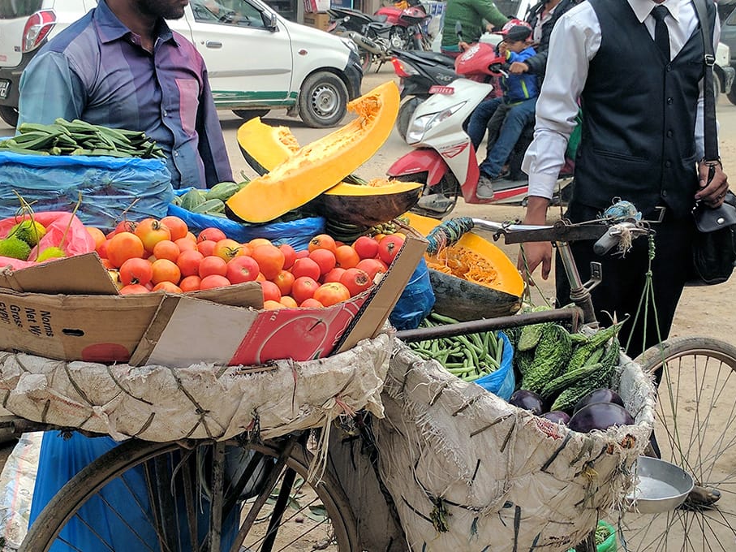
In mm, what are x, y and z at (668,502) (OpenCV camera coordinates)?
(848, 641, 2227)

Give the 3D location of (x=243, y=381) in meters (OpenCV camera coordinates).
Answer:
(-0.25, 0.21, 1.58)

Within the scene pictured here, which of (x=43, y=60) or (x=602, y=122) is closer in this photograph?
(x=43, y=60)

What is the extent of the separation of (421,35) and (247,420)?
16529mm

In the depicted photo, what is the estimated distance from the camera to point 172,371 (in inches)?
60.6

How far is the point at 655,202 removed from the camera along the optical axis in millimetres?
3056

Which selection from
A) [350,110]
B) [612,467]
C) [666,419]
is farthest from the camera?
[666,419]

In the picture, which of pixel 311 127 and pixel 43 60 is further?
pixel 311 127

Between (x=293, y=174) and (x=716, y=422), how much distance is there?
9.10 ft

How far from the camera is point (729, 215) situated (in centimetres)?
305

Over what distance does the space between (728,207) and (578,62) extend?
829 mm

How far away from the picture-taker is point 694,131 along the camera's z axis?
3.09m

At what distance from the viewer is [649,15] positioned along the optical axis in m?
2.90

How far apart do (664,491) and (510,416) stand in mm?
783

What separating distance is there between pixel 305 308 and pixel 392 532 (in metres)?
1.10

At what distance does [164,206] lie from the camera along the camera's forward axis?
2175 millimetres

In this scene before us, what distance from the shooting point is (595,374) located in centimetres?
230

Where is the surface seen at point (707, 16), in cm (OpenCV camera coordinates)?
(128, -98, 299)

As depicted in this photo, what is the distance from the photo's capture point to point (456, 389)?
6.32ft

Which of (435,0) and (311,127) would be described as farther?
(435,0)

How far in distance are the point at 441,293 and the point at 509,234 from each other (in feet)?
0.97

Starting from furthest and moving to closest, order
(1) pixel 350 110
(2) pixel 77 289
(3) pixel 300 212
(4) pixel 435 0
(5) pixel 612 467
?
1. (4) pixel 435 0
2. (1) pixel 350 110
3. (3) pixel 300 212
4. (5) pixel 612 467
5. (2) pixel 77 289

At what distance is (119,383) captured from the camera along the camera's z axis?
152 cm
